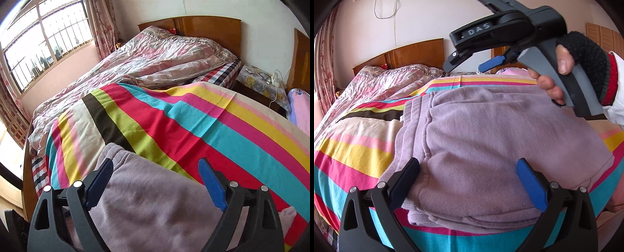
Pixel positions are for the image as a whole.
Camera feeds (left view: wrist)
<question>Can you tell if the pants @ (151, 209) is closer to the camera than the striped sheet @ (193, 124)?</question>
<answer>Yep.</answer>
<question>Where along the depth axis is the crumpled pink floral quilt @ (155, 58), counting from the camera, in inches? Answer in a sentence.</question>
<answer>Measured from the camera, the crumpled pink floral quilt @ (155, 58) is 39.4 in away.</answer>
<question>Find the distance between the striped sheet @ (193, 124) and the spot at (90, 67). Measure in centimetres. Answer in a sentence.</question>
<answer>In the real scene, the striped sheet @ (193, 124) and the spot at (90, 67) are separated by 209.2 cm, point to point.</answer>
